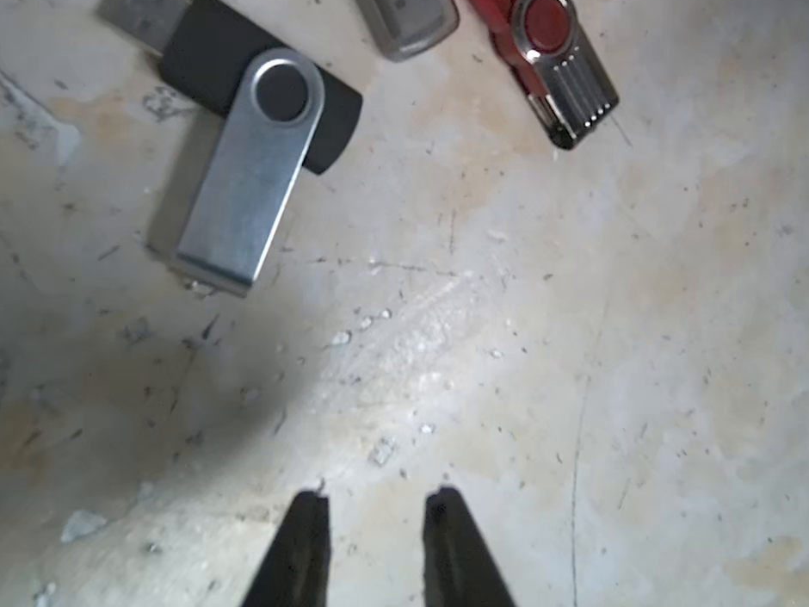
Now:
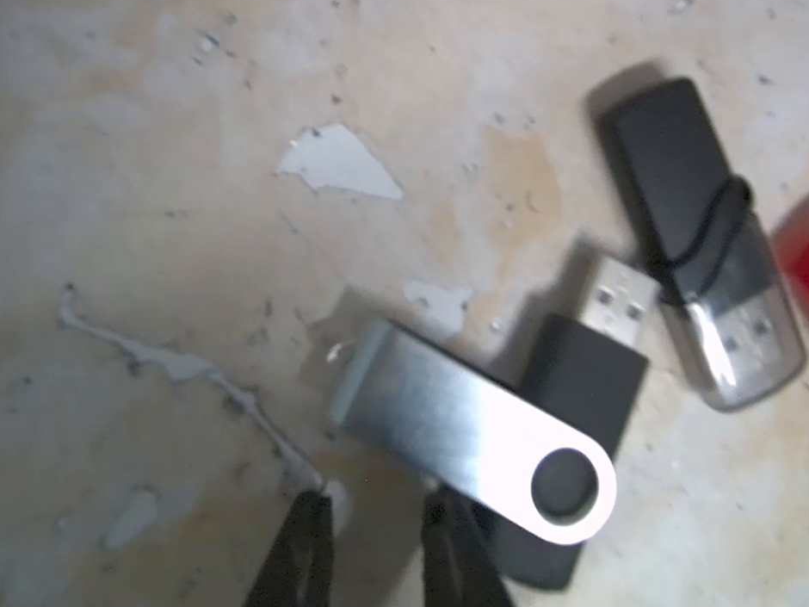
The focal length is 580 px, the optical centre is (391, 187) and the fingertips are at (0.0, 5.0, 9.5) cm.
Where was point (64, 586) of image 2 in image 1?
out of view
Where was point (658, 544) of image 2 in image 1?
[364, 182]
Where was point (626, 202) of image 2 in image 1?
out of view
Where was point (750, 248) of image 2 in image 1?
out of view
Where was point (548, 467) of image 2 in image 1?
[269, 82]
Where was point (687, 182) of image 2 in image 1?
out of view
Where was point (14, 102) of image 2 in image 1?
out of view
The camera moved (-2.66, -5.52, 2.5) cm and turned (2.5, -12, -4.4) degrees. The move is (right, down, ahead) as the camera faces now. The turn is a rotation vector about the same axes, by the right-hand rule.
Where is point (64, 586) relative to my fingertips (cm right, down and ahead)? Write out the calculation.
Same point in image 1: out of view, so can't triangulate
Depth by eye ≈ 8.9 cm
Right of the camera ≈ -5.0 cm
Down from the camera ≈ 5.8 cm
Offset = (right, down, depth) - fingertips = (-5.0, 5.8, 8.9) - (0.0, 5.0, 9.5) = (-5.0, 0.8, -0.6) cm
Between the fingers? no
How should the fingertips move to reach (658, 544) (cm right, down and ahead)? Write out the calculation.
Same point in image 1: (364, 182)
Lens distortion: small
Without the rotation = (364, 182) rotated by (-2.5, 12, 4.4) degrees = (486, 210)
Disparity in y = 210 - 544 = -334 px
Pixels from centre = 210 - 187 = 23 px
Depth = (focal length × move down - pixels from centre × move ahead) / disparity = (580 × (-5.52) - 23 × 2.5) / (-334) = (-3201.6 - 57.5) / (-334) = -3259.1 / (-334) = 9.8 cm
Right of the camera ≈ 4.5 cm
Down from the camera ≈ 5.7 cm
Offset = (right, down, depth) - fingertips = (4.5, 5.7, 9.8) - (0.0, 5.0, 9.5) = (4.5, 0.7, 0.3) cm
Between the fingers? maybe
